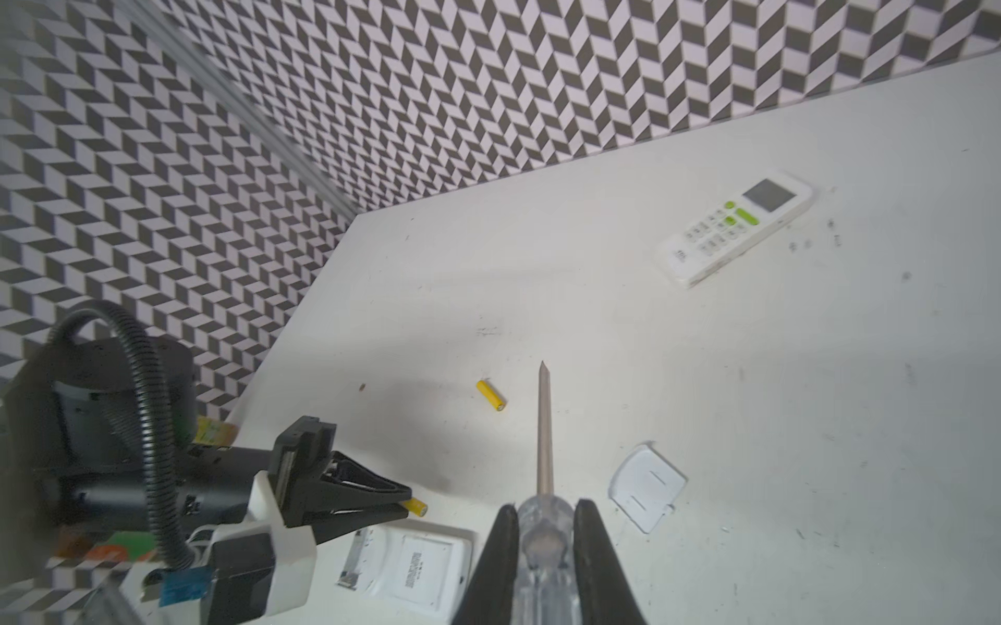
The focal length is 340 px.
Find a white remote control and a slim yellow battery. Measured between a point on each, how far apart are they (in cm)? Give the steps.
White remote control: pixel (752, 213), depth ≈ 32.8 cm
Slim yellow battery: pixel (488, 391), depth ≈ 36.9 cm
Difference in the image plane ≈ 30.3 cm
Depth difference = 36.9 - 32.8 = 4.1 cm
Distance = sqrt(difference in the image plane^2 + depth difference^2) = sqrt(30.3^2 + 4.1^2) = 30.6 cm
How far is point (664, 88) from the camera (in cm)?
43.6
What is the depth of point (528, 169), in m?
0.59
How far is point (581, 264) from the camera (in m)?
0.42
